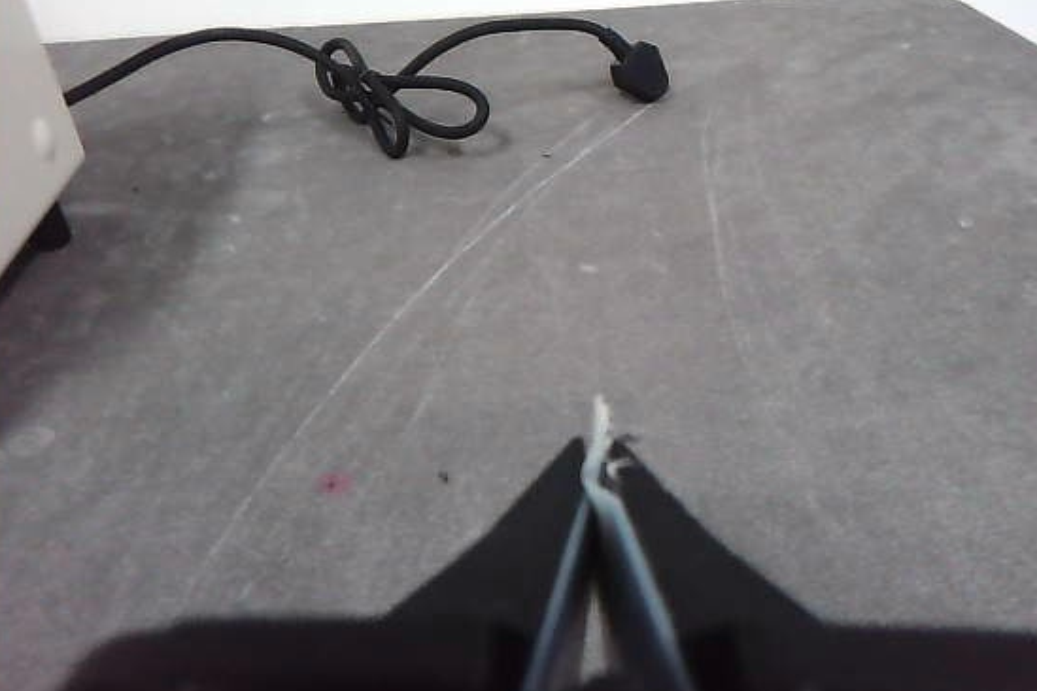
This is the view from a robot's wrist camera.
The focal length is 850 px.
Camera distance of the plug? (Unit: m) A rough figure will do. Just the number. 0.55
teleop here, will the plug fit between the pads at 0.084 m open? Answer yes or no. Yes
